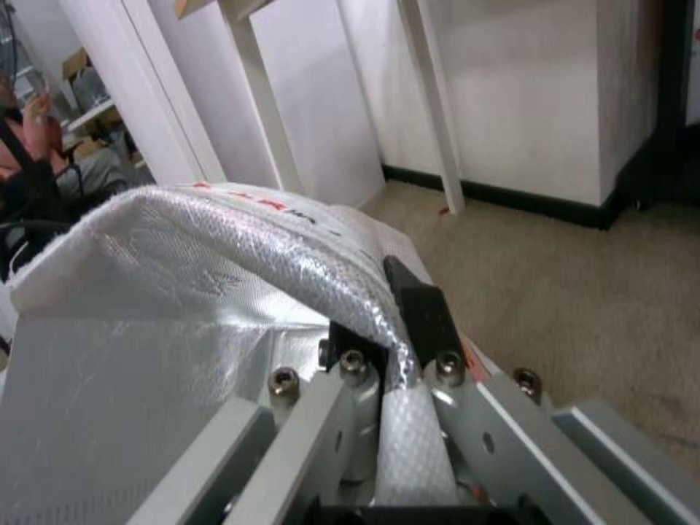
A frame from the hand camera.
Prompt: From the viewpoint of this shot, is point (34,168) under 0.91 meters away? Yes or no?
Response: no

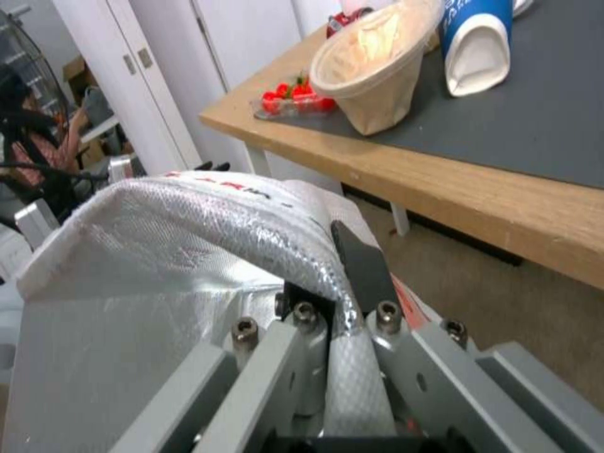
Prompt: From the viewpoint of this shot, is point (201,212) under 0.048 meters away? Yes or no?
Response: no

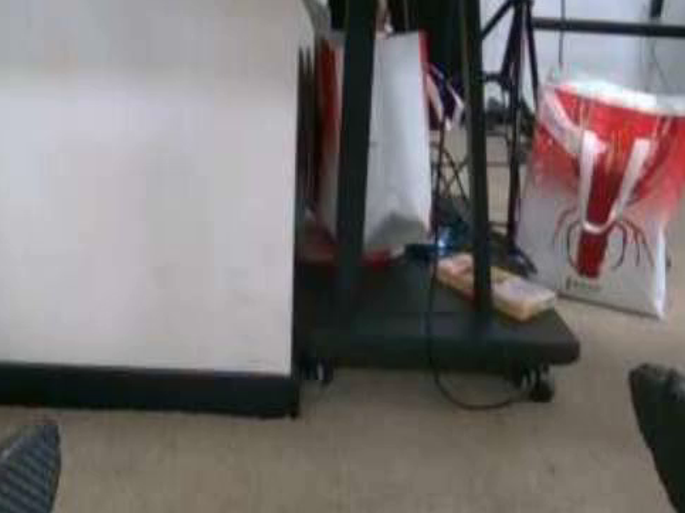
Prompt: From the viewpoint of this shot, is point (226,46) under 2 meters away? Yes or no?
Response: yes

